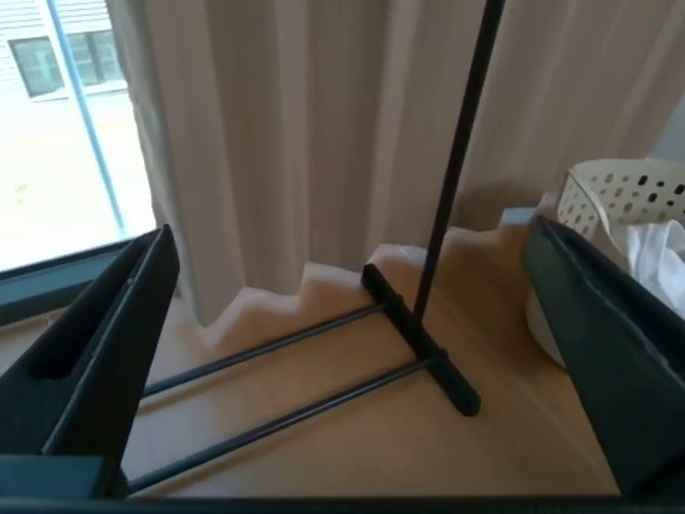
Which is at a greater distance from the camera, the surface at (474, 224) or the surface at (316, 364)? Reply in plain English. The surface at (474, 224), by depth.
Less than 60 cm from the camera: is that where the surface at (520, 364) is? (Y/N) N
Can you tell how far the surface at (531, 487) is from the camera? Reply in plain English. Estimated at 78.3 cm.
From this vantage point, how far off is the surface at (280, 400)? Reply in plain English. About 87.1 cm.
